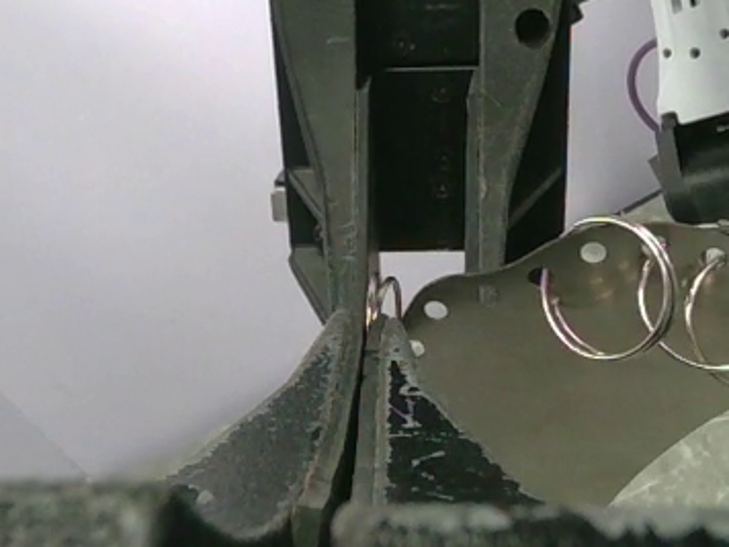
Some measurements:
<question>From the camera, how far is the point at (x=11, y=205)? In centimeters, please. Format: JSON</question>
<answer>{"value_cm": 87.2}</answer>
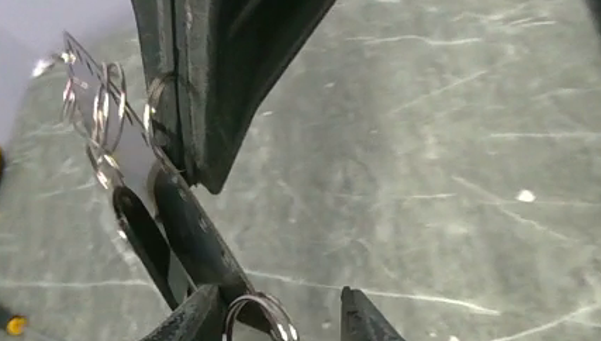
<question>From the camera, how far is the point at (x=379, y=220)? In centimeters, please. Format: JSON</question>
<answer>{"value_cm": 44.4}</answer>
